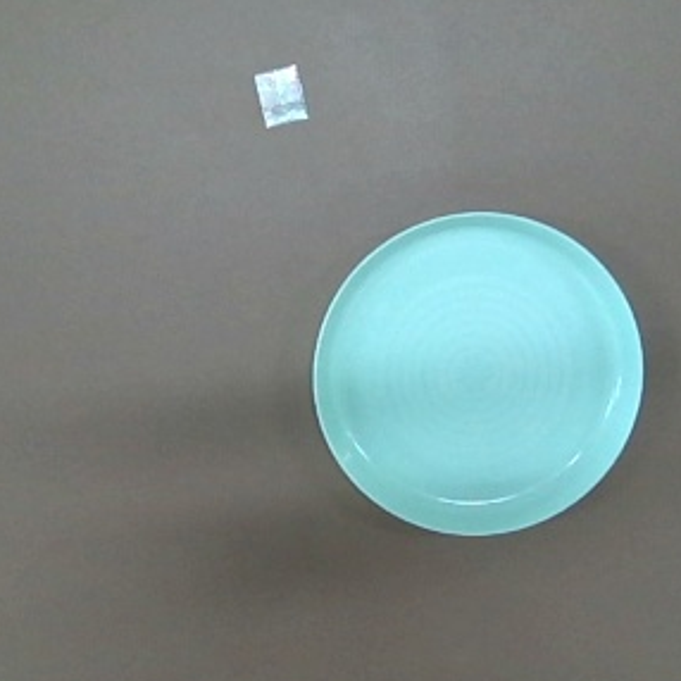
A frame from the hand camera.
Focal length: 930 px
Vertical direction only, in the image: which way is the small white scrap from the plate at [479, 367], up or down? up
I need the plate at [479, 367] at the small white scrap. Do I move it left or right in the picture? left
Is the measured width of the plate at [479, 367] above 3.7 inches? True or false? true
